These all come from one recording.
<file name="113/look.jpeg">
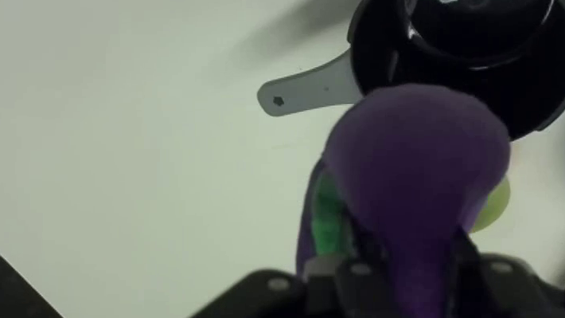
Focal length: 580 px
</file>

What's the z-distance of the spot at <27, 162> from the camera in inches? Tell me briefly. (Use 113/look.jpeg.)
Somewhere near 22.2 in.
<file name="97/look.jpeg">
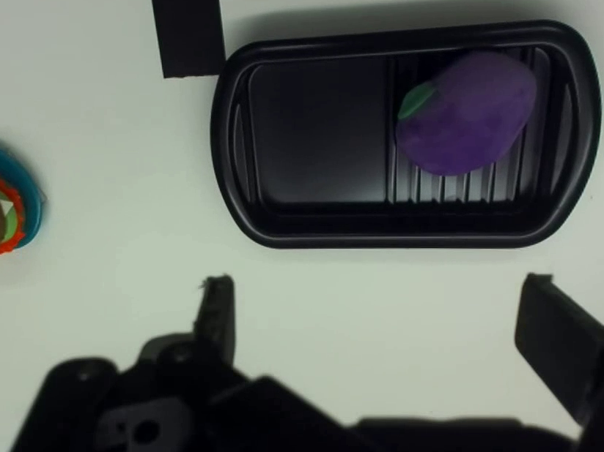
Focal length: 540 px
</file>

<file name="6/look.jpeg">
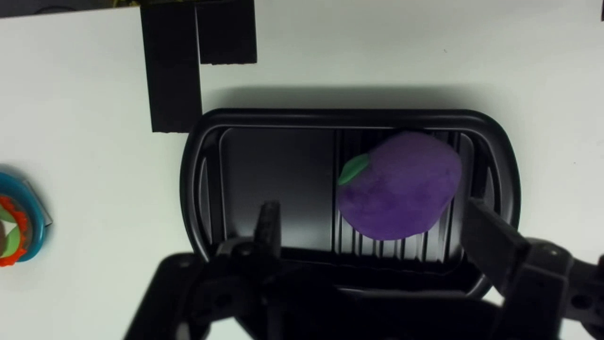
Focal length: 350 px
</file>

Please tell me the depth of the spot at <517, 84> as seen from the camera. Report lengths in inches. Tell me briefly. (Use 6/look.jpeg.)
About 10.1 in from the camera.
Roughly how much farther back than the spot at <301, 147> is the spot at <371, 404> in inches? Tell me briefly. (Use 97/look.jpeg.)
3.8 in.
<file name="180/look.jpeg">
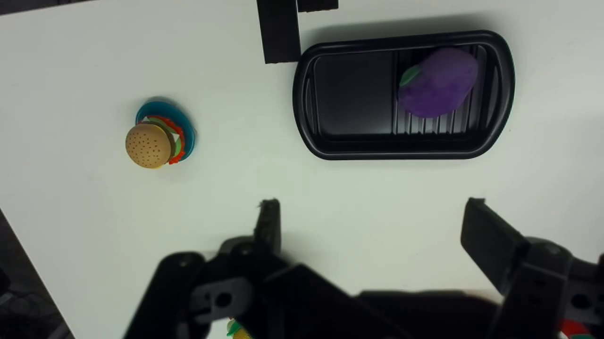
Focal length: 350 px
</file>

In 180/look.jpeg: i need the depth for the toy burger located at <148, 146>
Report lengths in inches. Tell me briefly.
Looks like 19.4 in.
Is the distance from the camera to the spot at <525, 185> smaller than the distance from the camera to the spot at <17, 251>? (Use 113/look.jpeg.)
Yes
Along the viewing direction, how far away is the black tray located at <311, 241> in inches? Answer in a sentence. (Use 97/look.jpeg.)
The depth is 16.5 in.
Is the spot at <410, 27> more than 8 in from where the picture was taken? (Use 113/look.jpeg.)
Yes
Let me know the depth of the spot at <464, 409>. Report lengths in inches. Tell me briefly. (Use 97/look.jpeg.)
19.9 in or so.
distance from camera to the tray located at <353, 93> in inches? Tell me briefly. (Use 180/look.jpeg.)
Close to 18.2 in.
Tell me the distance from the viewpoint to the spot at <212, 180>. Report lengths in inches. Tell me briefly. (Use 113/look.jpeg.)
Around 20.2 in.
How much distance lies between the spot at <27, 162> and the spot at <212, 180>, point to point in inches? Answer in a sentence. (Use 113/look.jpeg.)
My estimate is 7.5 in.
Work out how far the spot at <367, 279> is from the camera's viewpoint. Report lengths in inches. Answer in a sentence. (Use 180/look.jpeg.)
It's 23.7 in away.
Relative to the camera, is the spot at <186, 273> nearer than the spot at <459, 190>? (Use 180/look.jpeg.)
Yes
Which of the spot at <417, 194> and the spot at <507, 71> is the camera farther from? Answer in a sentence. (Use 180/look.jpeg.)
The more distant is the spot at <417, 194>.
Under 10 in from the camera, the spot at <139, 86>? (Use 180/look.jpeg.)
No
